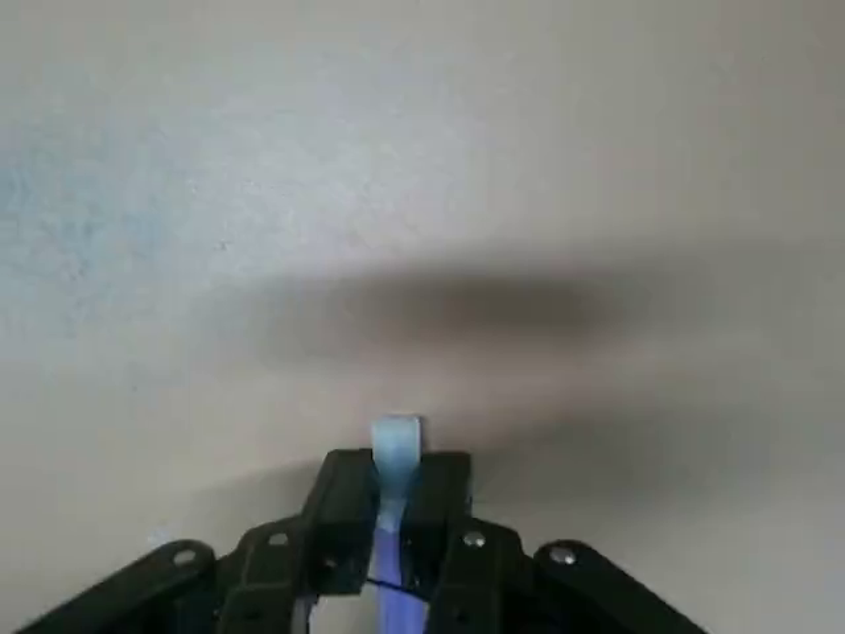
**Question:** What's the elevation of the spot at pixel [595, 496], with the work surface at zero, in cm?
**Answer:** 0.0 cm

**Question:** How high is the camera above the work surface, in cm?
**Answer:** 16.4 cm

